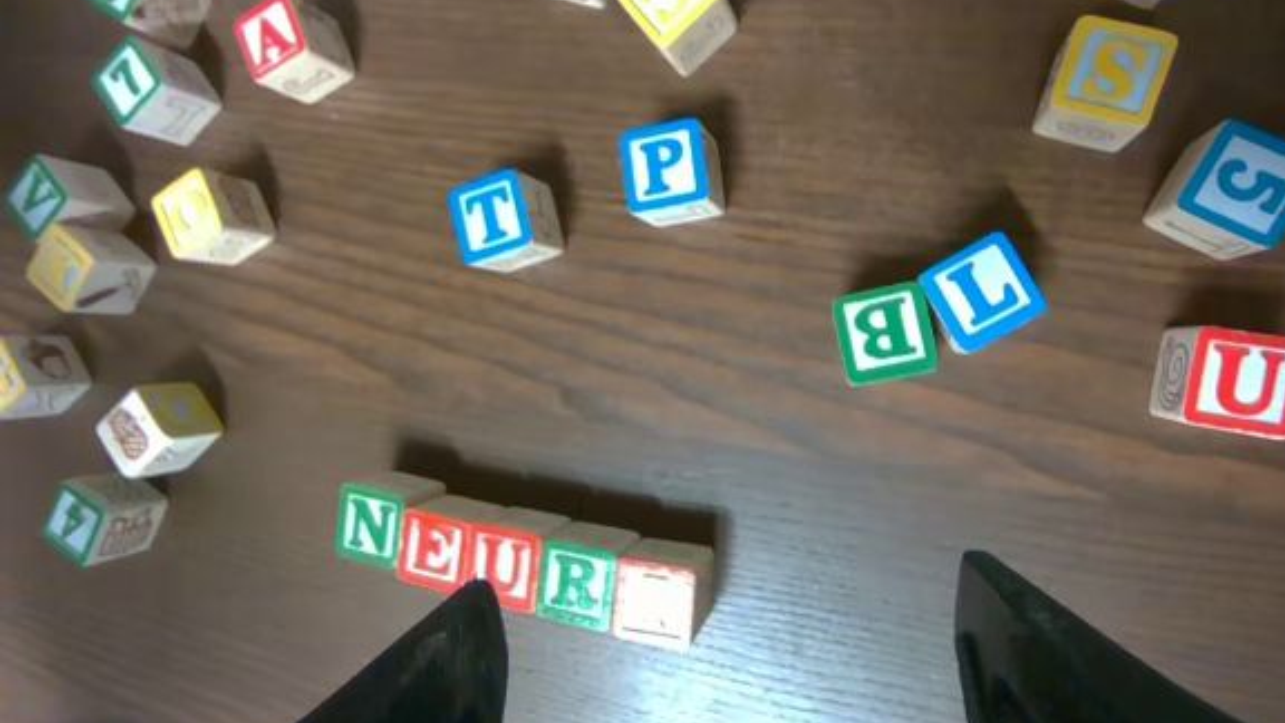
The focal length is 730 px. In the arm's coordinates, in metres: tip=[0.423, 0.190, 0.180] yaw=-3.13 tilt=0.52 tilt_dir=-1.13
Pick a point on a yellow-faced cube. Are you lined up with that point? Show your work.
Yellow-faced cube: pixel (215, 222)
Where the gripper would land: (824, 475)
Gap right in the picture ~ -0.253 m
Gap up in the picture ~ 0.103 m
Picture right, in the arm's axes = (cos(yaw), sin(yaw)) = (cos(-3.13), sin(-3.13)) = (-1.000, -0.012)
Picture up, in the arm's axes = (-sin(yaw), cos(yaw)) = (0.012, -1.000)
Move = gap right * picture right + gap up * picture up = -0.253 * (-1.000, -0.012) + 0.103 * (0.012, -1.000) = (0.254, -0.100) m
Goal = tip + move = (0.423, 0.190) + (0.254, -0.100) = (0.677, 0.090) m
Distance to move = sqrt(0.254**2 + (-0.100)**2) = 0.273 m
Lined up (within 0.02 m)? 0.273 >= 0.02, so no
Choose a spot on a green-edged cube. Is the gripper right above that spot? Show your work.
Green-edged cube: pixel (880, 317)
Where the gripper would land: (824, 475)
Gap right in the picture ~ 0.022 m
Gap up in the picture ~ 0.056 m
Picture right, in the arm's axes = (cos(yaw), sin(yaw)) = (cos(-3.13), sin(-3.13)) = (-1.000, -0.012)
Picture up, in the arm's axes = (-sin(yaw), cos(yaw)) = (0.012, -1.000)
Move = gap right * picture right + gap up * picture up = 0.022 * (-1.000, -0.012) + 0.056 * (0.012, -1.000) = (-0.021, -0.056) m
Goal = tip + move = (0.423, 0.190) + (-0.021, -0.056) = (0.402, 0.134) m
Distance to move = sqrt((-0.021)**2 + (-0.056)**2) = 0.060 m
Lined up (within 0.02 m)? 0.060 >= 0.02, so no
